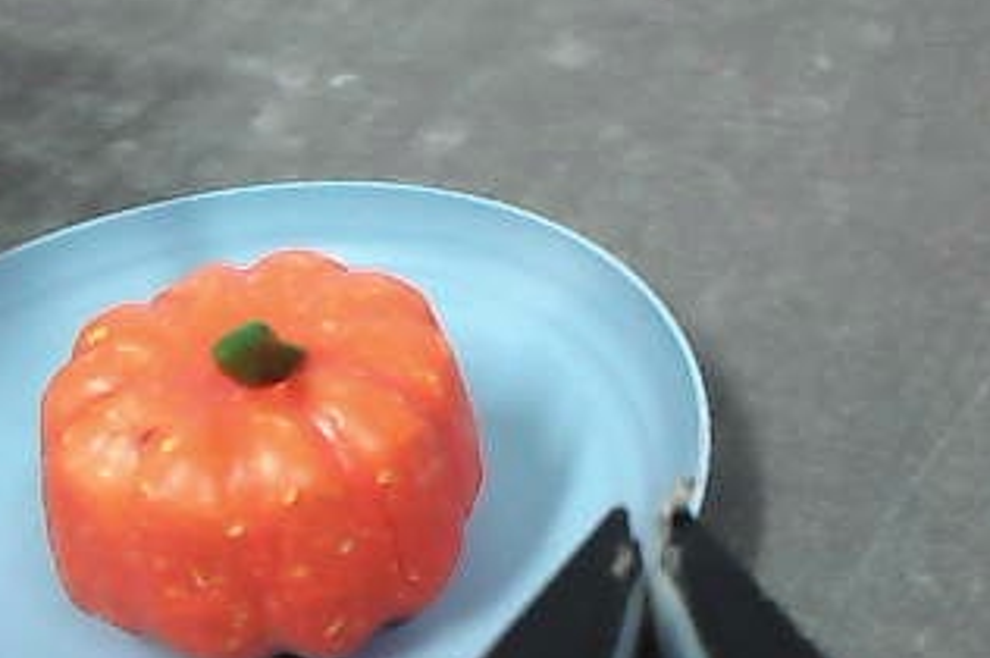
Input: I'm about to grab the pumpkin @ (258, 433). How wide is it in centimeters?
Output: 7.5 centimeters.
